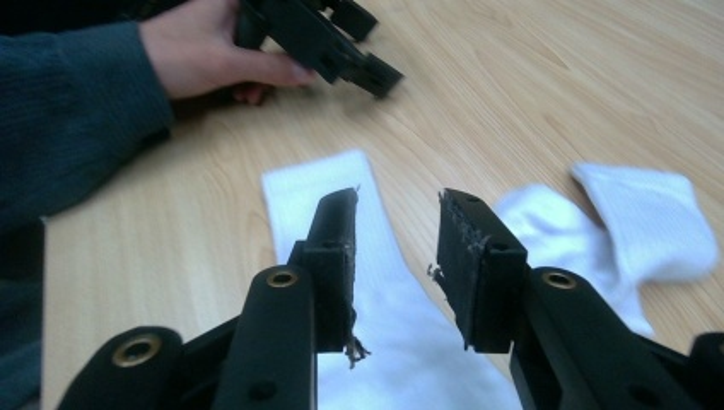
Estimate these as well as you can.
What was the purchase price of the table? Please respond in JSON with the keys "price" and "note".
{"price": null, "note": "The purchase price of the table cannot be determined from the photo."}
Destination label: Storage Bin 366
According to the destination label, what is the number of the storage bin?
The storage bin number given on the label is 366.
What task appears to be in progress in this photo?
The task appears to be handling or folding white socks with grippers.
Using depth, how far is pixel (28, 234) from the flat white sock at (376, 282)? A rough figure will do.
roughly 231 millimetres
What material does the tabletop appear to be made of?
The tabletop appears to be made of wood or a wood-effect laminate.
